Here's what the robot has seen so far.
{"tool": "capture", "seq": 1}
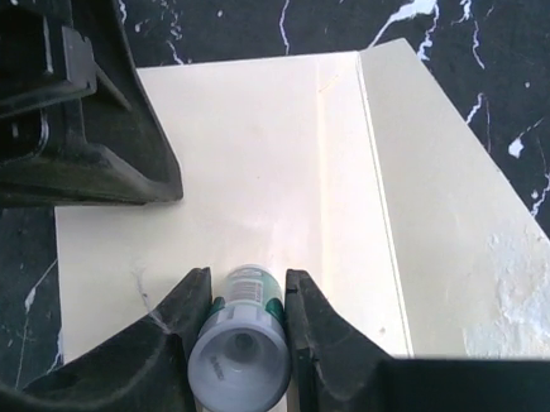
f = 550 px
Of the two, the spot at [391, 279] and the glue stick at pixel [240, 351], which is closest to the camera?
Between the spot at [391, 279] and the glue stick at pixel [240, 351], the one that comes first in depth is the glue stick at pixel [240, 351].
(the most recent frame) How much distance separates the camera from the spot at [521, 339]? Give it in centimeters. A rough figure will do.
The camera is separated from the spot at [521, 339] by 18 centimeters.
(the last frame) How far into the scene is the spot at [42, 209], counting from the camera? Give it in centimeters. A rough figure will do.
By my estimate, the spot at [42, 209] is 18 centimeters from the camera.
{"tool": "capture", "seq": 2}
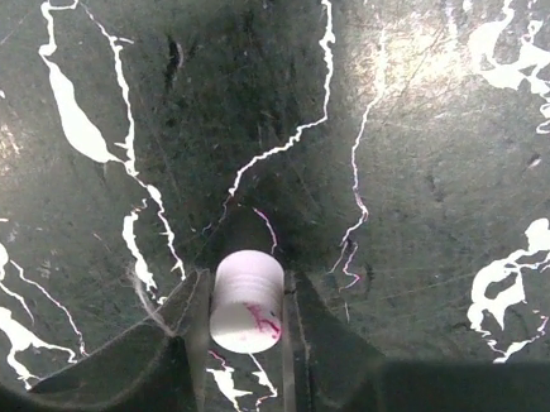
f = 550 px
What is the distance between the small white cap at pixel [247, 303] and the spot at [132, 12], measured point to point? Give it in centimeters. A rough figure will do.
The Euclidean distance from the small white cap at pixel [247, 303] to the spot at [132, 12] measures 7 centimeters.
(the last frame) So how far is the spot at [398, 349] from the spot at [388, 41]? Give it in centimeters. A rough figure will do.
The distance from the spot at [398, 349] to the spot at [388, 41] is 10 centimeters.
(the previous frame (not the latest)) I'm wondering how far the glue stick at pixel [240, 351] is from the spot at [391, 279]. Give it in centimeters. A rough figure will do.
A straight line from the spot at [391, 279] to the glue stick at pixel [240, 351] would be 9 centimeters long.
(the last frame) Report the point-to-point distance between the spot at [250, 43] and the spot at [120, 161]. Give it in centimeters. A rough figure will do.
Measured in 3D, the distance from the spot at [250, 43] to the spot at [120, 161] is 5 centimeters.
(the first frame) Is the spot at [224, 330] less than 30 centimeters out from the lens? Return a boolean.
true
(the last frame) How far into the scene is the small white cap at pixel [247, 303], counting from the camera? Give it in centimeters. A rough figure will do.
The picture puts the small white cap at pixel [247, 303] at a depth of 14 centimeters.
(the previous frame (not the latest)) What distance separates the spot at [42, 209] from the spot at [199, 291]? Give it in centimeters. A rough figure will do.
The distance from the spot at [42, 209] to the spot at [199, 291] is 8 centimeters.
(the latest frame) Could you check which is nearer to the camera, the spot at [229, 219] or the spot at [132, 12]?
Looking at the spot at [229, 219] and the spot at [132, 12], what sits nearer the lens is the spot at [132, 12].
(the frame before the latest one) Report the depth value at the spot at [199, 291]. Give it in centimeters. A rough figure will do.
The spot at [199, 291] appears at a camera distance of 13 centimeters.
